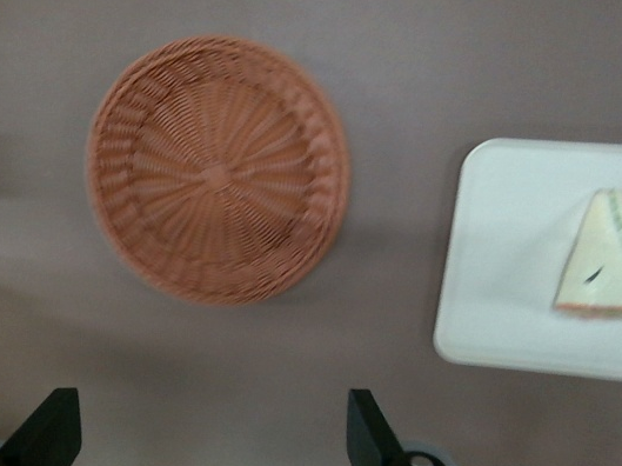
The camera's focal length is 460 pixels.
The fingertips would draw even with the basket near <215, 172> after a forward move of 395 millimeters.
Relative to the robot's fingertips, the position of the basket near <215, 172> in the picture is higher.
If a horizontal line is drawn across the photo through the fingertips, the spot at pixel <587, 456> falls below it.
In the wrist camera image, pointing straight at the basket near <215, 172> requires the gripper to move up.
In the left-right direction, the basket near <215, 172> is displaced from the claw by 28 millimeters to the left.
